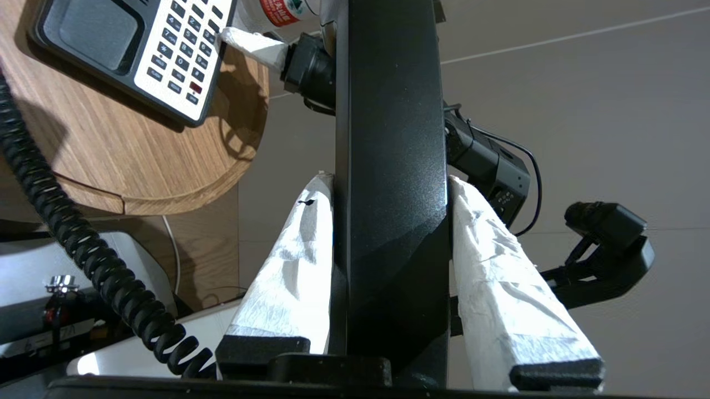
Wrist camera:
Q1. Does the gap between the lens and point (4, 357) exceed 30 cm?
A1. yes

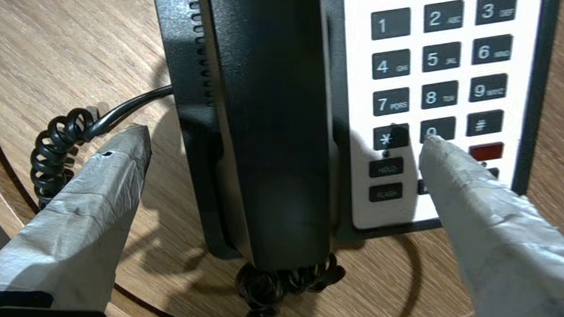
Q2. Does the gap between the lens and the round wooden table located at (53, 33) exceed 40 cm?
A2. no

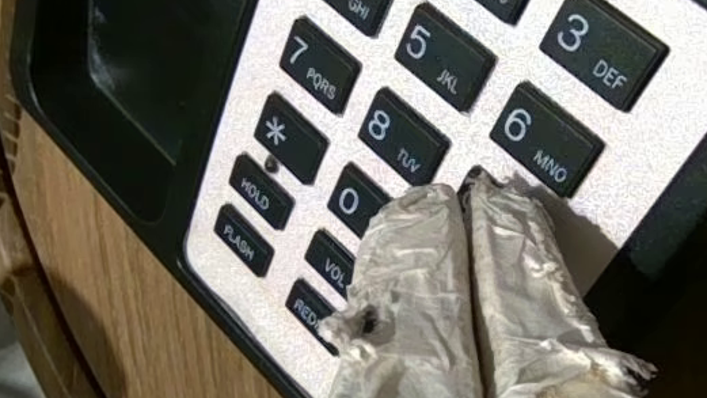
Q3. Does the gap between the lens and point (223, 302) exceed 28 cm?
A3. no

